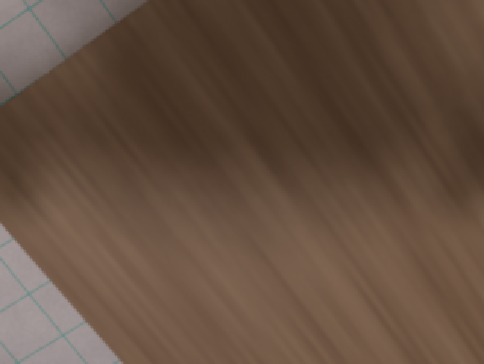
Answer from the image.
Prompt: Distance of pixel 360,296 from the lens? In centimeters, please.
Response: Roughly 20.7 centimeters.

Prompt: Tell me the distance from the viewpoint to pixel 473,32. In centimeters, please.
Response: Roughly 18.0 centimeters.

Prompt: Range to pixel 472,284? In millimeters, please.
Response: Roughly 208 millimeters.

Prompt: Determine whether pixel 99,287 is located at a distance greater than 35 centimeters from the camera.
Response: Nope.

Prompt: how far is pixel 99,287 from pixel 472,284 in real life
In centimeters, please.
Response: Roughly 10.8 centimeters.

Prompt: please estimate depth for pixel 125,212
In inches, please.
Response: Roughly 7.5 inches.

